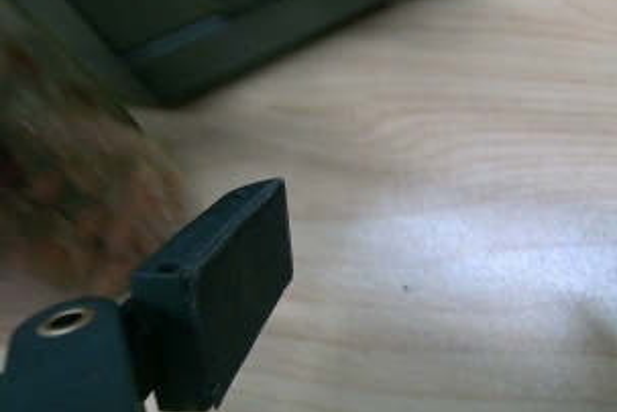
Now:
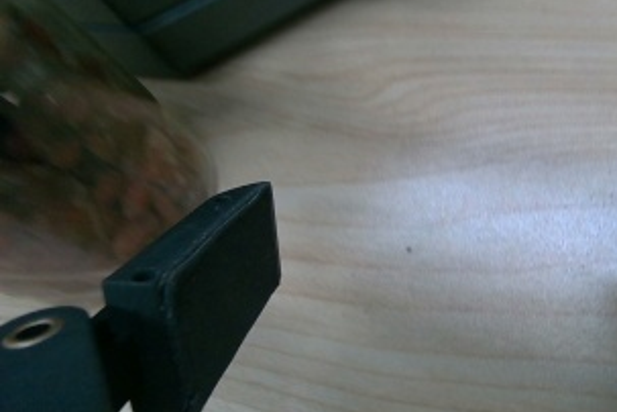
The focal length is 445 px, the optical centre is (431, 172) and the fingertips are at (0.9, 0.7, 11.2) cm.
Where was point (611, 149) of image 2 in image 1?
[602, 189]
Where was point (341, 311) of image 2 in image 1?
[335, 353]
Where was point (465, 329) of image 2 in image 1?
[465, 370]
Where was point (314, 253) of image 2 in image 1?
[307, 293]
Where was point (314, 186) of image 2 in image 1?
[306, 222]
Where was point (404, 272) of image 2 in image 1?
[401, 311]
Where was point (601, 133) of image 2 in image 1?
[591, 173]
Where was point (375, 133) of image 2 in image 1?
[369, 169]
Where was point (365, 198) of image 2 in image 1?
[360, 235]
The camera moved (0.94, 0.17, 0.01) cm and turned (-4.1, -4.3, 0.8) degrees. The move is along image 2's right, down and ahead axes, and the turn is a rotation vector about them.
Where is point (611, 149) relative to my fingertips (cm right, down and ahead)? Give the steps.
In image 1: (602, 189)
Lens distortion: small
Corrected for the turn = (602, 189) rotated by (4.1, 4.3, -0.8) degrees = (642, 154)
Parallax in x = 642 - 611 = 31 px
Pixels from centre = 642 - 431 = 211 px
Depth = (focal length * move right - pixels from centre * move ahead) / parallax = (445 * 0.94 - 211 * 0.01) / 31 = (418.3 - 2.11) / 31 = 416.19 / 31 = 13.4 cm
Right of the camera = (x - centre x) * depth / focal length = (611 - 431) * 13.4 / 445 = 5.4 cm
Down from the camera = (y - centre y) * depth / focal length = (149 - 172) * 13.4 / 445 = -0.7 cm
From the fingertips = (right, down, depth) - fingertips = (5.4, -0.7, 13.4) - (0.9, 0.7, 11.2) = (4.5, -1.4, 2.2) cm
Would the fingertips close on that exact spot? no
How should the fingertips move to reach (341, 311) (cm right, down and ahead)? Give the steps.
In image 1: (335, 353)
Lens distortion: small
Corrected for the turn = (335, 353) rotated by (4.1, 4.3, -0.8) degrees = (374, 316)
Parallax in x = 374 - 341 = 33 px
Pixels from centre = 374 - 431 = -57 px
Depth = (focal length * move right - pixels from centre * move ahead) / parallax = (445 * 0.94 - (-57) * 0.01) / 33 = (418.3 - (-0.57)) / 33 = 418.87 / 33 = 12.7 cm
Right of the camera = (x - centre x) * depth / focal length = (341 - 431) * 12.7 / 445 = -2.6 cm
Down from the camera = (y - centre y) * depth / focal length = (311 - 172) * 12.7 / 445 = 4.0 cm
From the fingertips = (right, down, depth) - fingertips = (-2.6, 4.0, 12.7) - (0.9, 0.7, 11.2) = (-3.5, 3.3, 1.5) cm
Would the fingertips close on that exact spot? no
